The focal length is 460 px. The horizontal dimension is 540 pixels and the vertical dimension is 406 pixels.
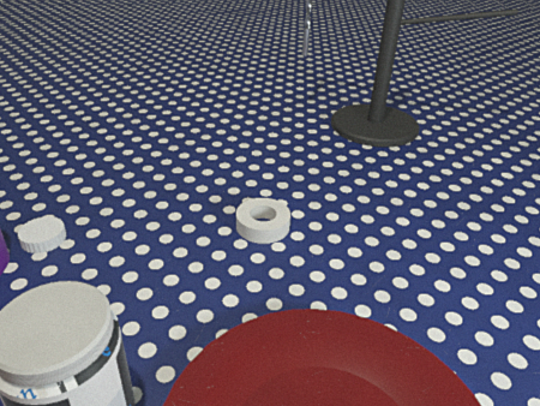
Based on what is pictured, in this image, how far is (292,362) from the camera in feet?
1.294

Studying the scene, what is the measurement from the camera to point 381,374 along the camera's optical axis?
387 mm

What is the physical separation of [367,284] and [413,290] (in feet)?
0.150

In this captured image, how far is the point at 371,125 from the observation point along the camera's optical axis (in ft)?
2.505

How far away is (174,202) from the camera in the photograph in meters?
0.587

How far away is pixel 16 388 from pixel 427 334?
1.100 ft

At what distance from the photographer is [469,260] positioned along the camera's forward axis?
51.9 cm

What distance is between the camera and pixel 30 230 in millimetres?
509

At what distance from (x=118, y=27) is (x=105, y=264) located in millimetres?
996

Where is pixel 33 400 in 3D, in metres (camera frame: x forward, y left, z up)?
(0.269, 0.138, -0.114)

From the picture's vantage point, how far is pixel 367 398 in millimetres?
373

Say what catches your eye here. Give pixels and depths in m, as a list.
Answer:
- cap [42,234]: 0.503 m
- jar [63,374]: 0.268 m

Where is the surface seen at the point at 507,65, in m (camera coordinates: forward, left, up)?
(1.094, -0.560, 0.326)

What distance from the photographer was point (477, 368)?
40.5 centimetres
